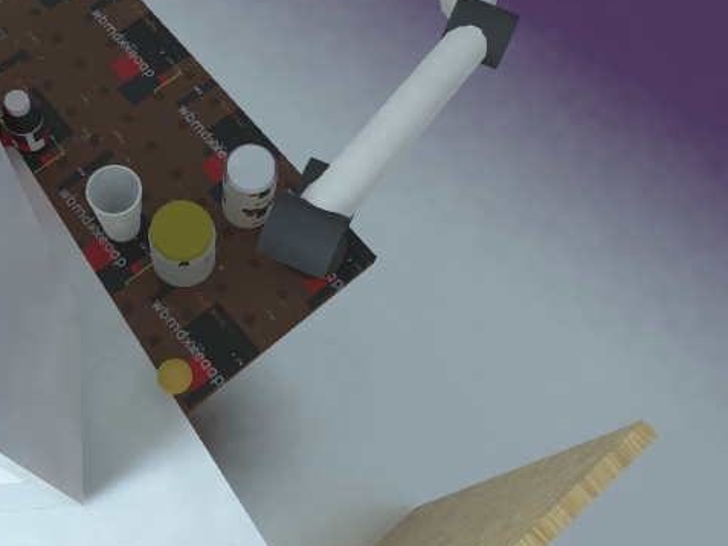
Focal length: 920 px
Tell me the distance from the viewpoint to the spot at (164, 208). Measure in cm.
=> 107.3 cm
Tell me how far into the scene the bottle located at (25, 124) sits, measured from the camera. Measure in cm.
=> 110.5 cm
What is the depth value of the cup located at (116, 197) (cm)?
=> 114.0 cm
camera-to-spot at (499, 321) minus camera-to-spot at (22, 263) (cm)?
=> 139.2 cm
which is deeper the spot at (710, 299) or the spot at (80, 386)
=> The spot at (710, 299)
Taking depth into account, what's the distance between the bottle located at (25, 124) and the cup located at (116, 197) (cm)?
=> 14.5 cm
